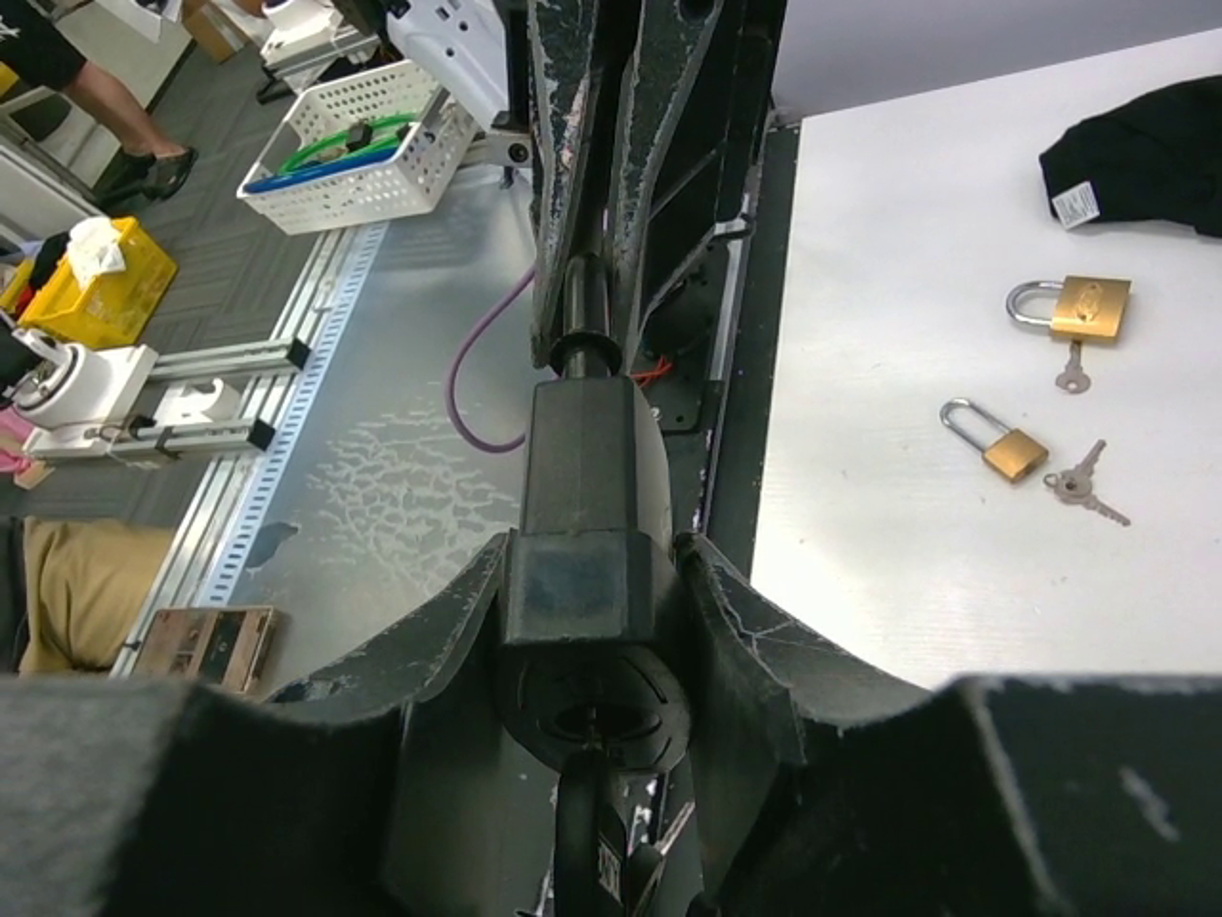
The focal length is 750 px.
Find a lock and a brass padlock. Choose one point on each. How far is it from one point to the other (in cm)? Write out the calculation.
Lock: pixel (1089, 314), depth ≈ 49.6 cm
Brass padlock: pixel (1016, 453), depth ≈ 47.4 cm
Gap across the image ≈ 11.2 cm
Depth gap = 49.6 - 47.4 = 2.2 cm
Total distance = √(gap across the image² + depth gap²) = √(11.2² + 2.2²) = 11.4 cm
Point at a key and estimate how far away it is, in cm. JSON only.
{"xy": [1072, 381], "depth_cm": 49.5}
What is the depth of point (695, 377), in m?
0.612
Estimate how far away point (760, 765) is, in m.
0.033
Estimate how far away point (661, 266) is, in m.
0.194
